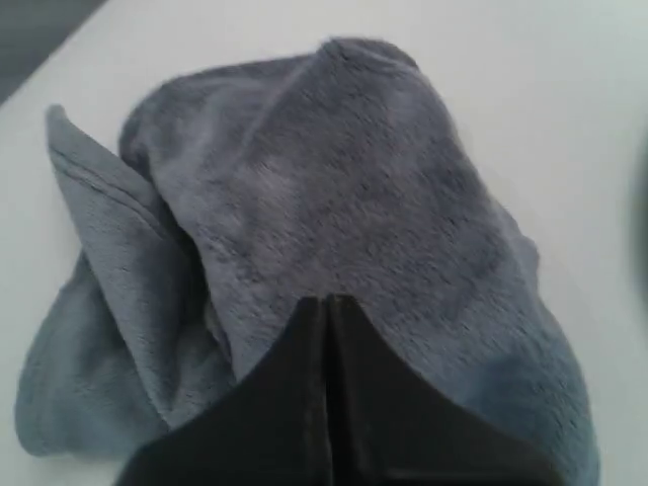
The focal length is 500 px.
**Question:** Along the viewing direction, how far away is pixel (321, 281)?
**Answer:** around 16.8 cm

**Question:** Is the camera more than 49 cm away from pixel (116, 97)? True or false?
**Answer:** false

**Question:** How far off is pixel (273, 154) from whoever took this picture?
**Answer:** around 18.7 cm

